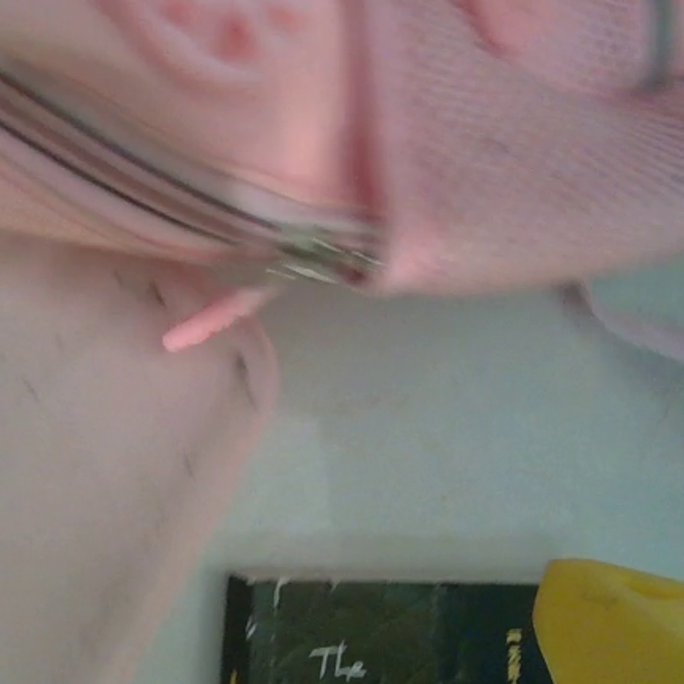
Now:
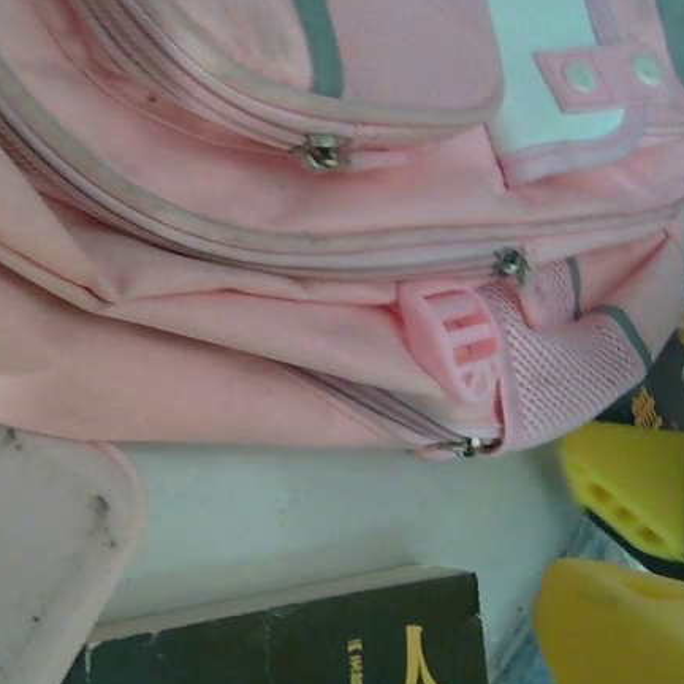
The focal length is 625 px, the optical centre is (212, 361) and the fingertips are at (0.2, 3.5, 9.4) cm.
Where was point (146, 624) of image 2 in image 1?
[328, 573]
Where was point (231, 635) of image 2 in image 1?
[401, 600]
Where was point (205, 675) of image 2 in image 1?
[375, 632]
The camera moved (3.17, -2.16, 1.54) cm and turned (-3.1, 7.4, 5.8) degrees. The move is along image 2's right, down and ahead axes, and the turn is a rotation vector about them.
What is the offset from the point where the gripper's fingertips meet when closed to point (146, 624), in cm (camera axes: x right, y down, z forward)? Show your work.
Match in image 1: (328, 573)
Lens distortion: small
Corrected for the turn = (328, 573) rotated by (3.1, -7.4, -5.8) degrees = (263, 524)
Shift in x = 263 - 146 = 117 px
Pixels from centre = 263 - 212 = 51 px
Depth = (focal length * move right - pixels from centre * move ahead) / shift = (625 * 3.17 - 51 * 1.54) / 117 = (1981.25 - 78.54) / 117 = 1902.71 / 117 = 16.3 cm
Right of the camera = (x - centre x) * depth / focal length = (146 - 212) * 16.3 / 625 = -1.7 cm
Down from the camera = (y - centre y) * depth / focal length = (624 - 361) * 16.3 / 625 = 6.9 cm
Offset = (right, down, depth) - fingertips = (-1.7, 6.9, 16.3) - (0.2, 3.5, 9.4) = (-1.9, 3.4, 6.9) cm
Is that point where the fingertips would close? no
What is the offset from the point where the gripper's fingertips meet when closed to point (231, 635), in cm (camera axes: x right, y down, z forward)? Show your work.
Match in image 1: (401, 600)
Lens distortion: small
Corrected for the turn = (401, 600) rotated by (3.1, -7.4, -5.8) degrees = (333, 540)
Shift in x = 333 - 231 = 102 px
Pixels from centre = 333 - 212 = 121 px
Depth = (focal length * move right - pixels from centre * move ahead) / shift = (625 * 3.17 - 121 * 1.54) / 102 = (1981.25 - 186.34) / 102 = 1794.91 / 102 = 17.6 cm
Right of the camera = (x - centre x) * depth / focal length = (231 - 212) * 17.6 / 625 = 0.5 cm
Down from the camera = (y - centre y) * depth / focal length = (635 - 361) * 17.6 / 625 = 7.7 cm
Offset = (right, down, depth) - fingertips = (0.5, 7.7, 17.6) - (0.2, 3.5, 9.4) = (0.3, 4.2, 8.2) cm
Is that point where the fingertips would close? no
